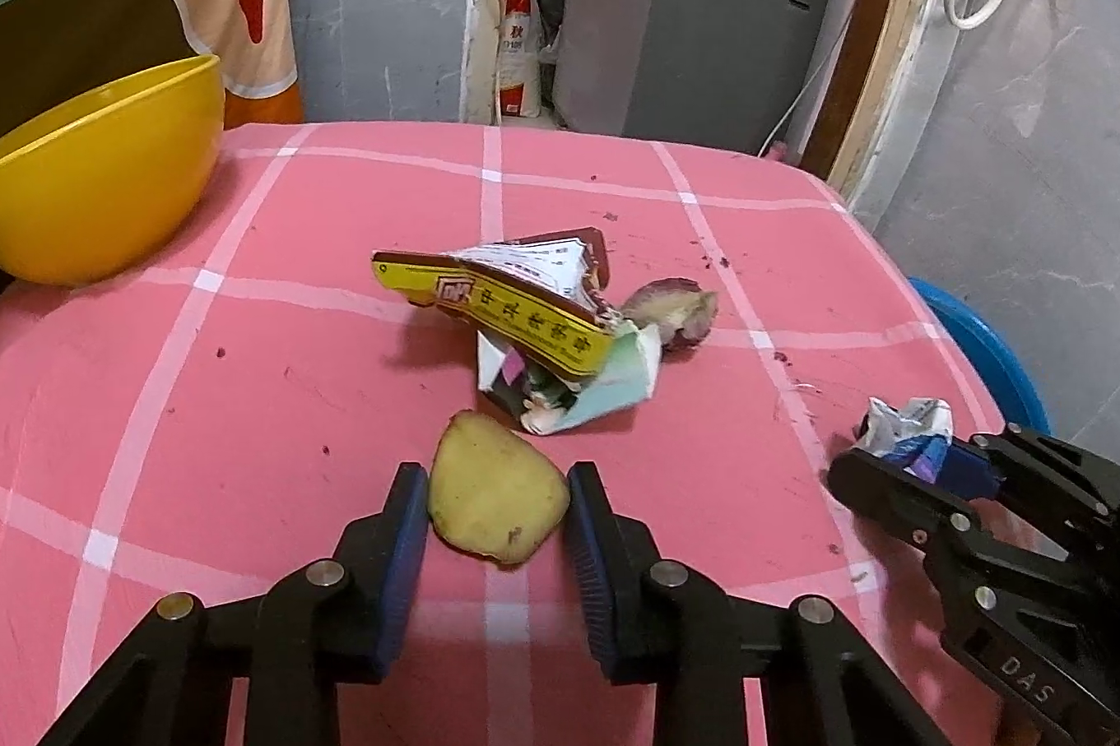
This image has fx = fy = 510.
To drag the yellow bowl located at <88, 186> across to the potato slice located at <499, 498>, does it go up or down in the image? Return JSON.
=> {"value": "down"}
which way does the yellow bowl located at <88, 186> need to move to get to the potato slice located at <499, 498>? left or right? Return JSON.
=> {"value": "right"}
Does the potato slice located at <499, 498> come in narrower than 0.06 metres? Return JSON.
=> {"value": true}
